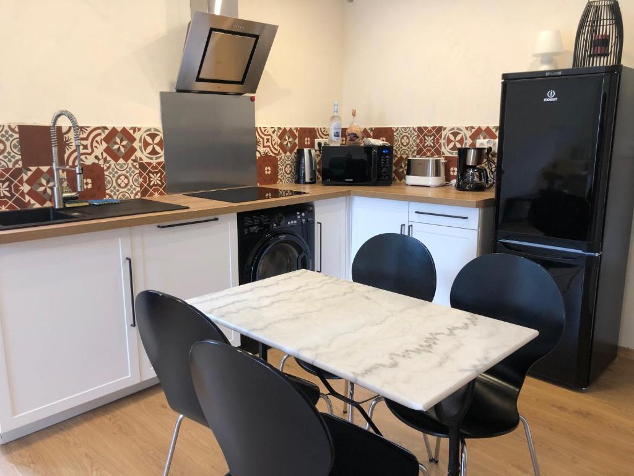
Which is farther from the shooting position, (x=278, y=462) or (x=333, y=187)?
(x=333, y=187)

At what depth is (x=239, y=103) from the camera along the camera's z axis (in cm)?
323

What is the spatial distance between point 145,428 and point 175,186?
4.58 feet

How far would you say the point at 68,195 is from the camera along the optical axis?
251 cm

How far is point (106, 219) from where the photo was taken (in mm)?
2135

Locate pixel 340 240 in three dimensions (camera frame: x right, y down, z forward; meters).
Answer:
(0.15, 0.01, 3.29)

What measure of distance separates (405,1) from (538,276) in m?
2.61

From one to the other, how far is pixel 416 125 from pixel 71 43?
219cm

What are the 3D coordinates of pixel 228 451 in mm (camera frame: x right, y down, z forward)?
(-180, 431, 1026)

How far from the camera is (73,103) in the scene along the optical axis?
8.27ft

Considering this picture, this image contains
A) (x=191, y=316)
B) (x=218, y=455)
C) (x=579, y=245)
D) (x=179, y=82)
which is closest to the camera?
(x=191, y=316)

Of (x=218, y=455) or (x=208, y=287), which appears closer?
(x=218, y=455)

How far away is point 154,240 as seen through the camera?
2312mm

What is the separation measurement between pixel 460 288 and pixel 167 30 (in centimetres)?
216

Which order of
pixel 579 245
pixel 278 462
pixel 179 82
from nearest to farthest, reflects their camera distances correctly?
pixel 278 462, pixel 579 245, pixel 179 82

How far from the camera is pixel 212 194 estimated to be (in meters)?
2.97

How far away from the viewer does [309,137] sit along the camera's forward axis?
374 cm

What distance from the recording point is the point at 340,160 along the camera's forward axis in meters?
3.41

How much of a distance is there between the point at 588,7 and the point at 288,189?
186cm

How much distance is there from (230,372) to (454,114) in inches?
113

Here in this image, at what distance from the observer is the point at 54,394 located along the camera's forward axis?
2.09 metres

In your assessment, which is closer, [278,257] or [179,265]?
[179,265]

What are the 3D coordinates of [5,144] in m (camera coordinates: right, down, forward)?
(-1.42, -0.43, 2.31)
